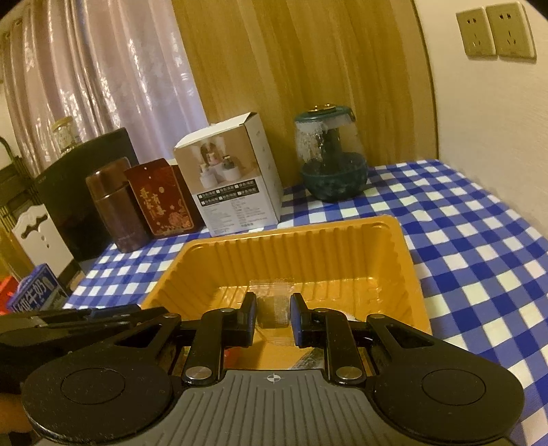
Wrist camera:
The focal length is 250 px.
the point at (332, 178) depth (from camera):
424 mm
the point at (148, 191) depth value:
459 mm
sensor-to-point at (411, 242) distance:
310 mm
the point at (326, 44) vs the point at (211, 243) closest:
the point at (211, 243)
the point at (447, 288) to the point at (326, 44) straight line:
474 mm
